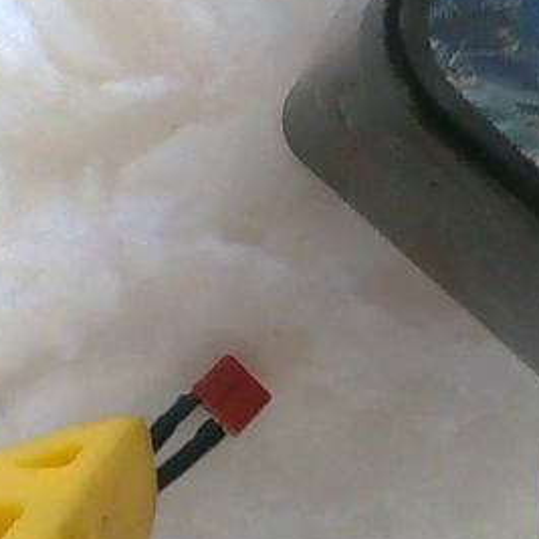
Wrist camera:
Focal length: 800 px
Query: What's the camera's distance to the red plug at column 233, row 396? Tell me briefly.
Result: The distance from the camera to the red plug at column 233, row 396 is 16.3 cm.
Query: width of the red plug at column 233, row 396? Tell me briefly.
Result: The red plug at column 233, row 396 measures 1.3 cm across.
